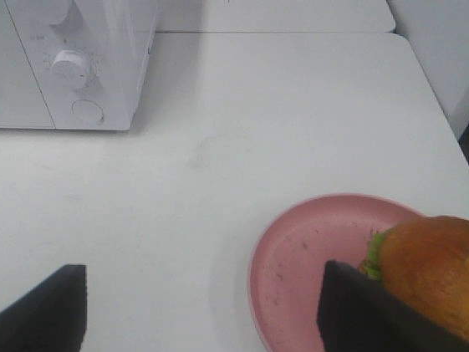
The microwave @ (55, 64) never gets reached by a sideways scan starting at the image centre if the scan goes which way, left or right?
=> Right.
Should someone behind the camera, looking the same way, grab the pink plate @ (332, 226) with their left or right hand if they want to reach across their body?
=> Left.
